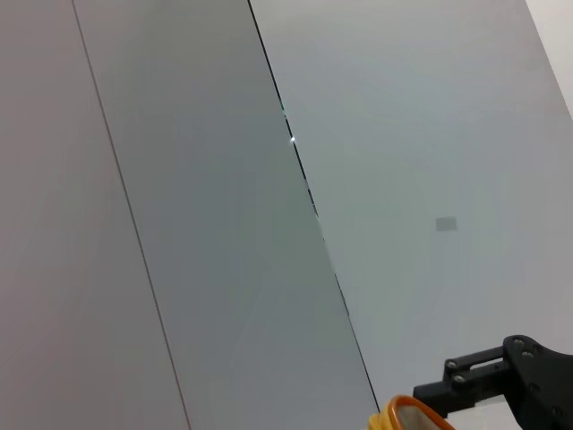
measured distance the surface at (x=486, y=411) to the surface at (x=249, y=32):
71 centimetres.
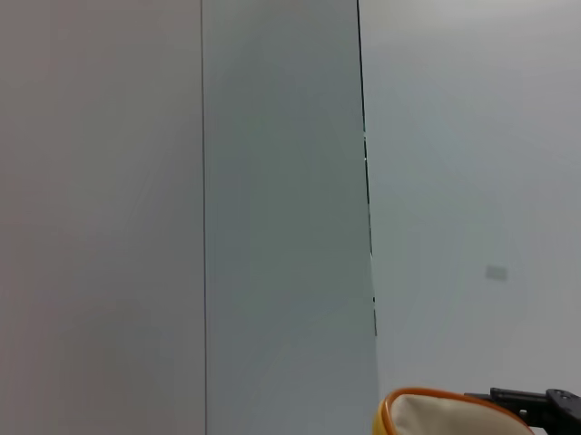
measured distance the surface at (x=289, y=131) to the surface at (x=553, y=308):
46 centimetres.
